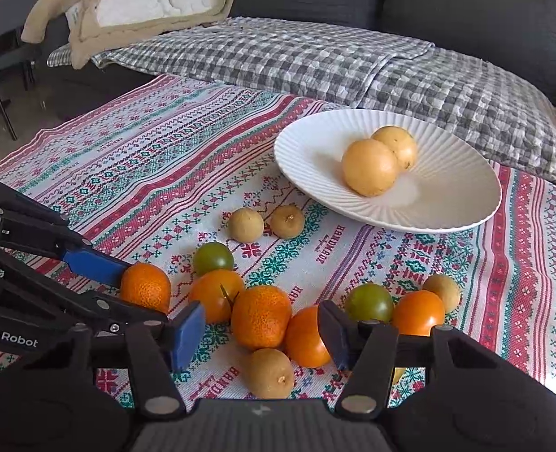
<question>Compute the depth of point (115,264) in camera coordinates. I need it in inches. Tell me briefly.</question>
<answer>I'd estimate 7.4 inches.</answer>
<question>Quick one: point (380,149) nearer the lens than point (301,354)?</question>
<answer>nope</answer>
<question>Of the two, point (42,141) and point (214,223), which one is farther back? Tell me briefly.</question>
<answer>I'd go with point (42,141).</answer>
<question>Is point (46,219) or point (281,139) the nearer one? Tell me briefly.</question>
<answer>Point (46,219) is nearer the lens.</answer>
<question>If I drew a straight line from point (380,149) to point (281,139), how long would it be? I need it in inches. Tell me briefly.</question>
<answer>My estimate is 3.6 inches.</answer>
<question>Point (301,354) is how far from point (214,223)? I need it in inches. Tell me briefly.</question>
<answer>Best guess: 5.3 inches.</answer>
